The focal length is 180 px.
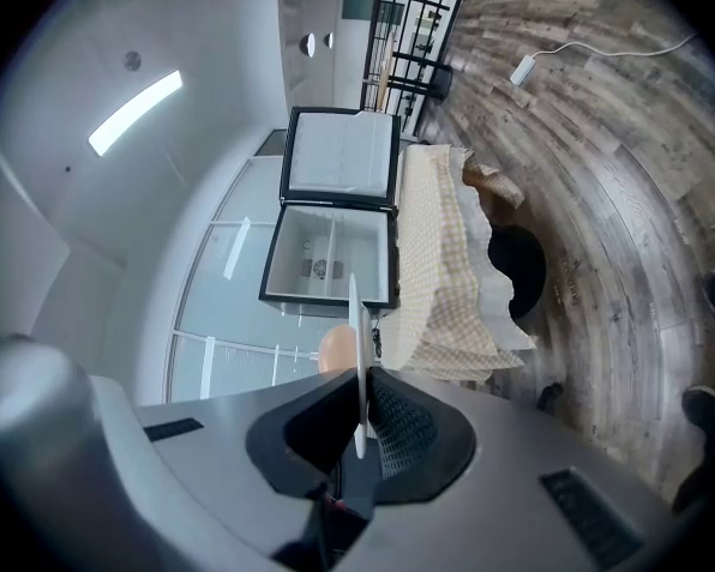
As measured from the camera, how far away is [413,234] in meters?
0.527

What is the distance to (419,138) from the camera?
2.169 m

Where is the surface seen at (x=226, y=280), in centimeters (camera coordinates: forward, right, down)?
(134.9, -110.6, -4.5)

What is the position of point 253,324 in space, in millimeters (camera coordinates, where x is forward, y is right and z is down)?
(1254, -779, 290)

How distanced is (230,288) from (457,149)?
167.4 cm

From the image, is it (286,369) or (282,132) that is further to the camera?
(282,132)

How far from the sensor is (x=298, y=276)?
814 mm

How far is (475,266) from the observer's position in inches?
14.22

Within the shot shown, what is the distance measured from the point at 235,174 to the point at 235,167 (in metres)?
0.174

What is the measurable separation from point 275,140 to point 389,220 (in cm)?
268.0

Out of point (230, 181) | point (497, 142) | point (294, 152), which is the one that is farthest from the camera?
point (230, 181)

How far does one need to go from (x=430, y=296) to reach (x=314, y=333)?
1.054 meters

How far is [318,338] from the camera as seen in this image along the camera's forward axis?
1269 mm

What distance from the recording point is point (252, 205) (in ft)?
5.366

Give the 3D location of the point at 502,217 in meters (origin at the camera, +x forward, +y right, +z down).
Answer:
(0.902, 0.899, -0.423)

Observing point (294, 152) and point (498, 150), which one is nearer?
point (294, 152)

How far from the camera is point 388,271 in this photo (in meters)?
0.635

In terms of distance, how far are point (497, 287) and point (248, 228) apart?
1.879 m

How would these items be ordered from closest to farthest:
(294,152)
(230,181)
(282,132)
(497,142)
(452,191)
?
1. (452,191)
2. (294,152)
3. (497,142)
4. (230,181)
5. (282,132)

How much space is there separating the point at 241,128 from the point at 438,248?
3679 mm

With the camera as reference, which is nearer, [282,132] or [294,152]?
[294,152]

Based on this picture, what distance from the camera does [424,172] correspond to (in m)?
0.440

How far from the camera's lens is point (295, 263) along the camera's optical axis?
81.4cm
